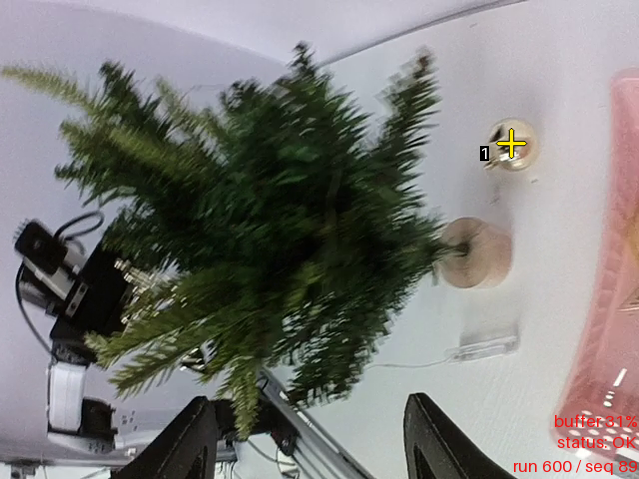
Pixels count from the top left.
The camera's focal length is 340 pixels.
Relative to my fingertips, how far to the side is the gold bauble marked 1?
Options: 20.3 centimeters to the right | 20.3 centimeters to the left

20.3 centimeters to the right

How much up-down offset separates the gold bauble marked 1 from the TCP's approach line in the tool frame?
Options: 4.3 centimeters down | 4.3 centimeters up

4.3 centimeters up

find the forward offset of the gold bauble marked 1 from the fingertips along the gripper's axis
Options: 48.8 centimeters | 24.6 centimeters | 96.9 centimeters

24.6 centimeters

